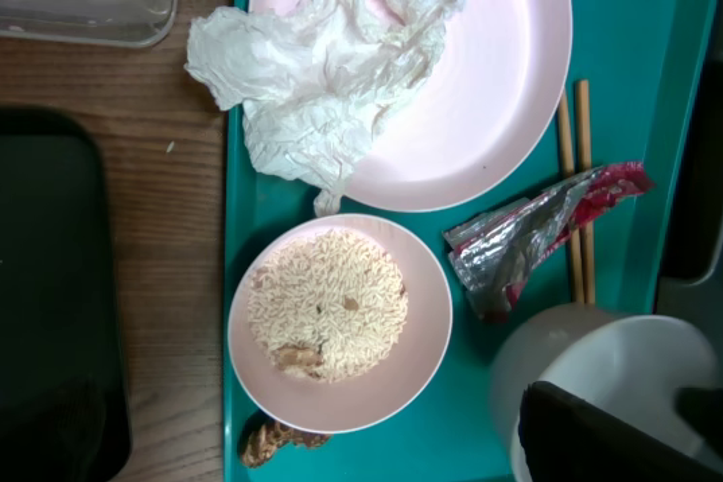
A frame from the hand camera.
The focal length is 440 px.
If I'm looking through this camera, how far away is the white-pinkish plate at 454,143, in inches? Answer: 10.4in
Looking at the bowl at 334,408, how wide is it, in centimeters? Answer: 12.0cm
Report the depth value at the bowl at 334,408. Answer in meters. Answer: 0.247m
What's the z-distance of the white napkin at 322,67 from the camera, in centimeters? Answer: 22.8cm
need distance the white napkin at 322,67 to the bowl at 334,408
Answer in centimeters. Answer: 18.6cm
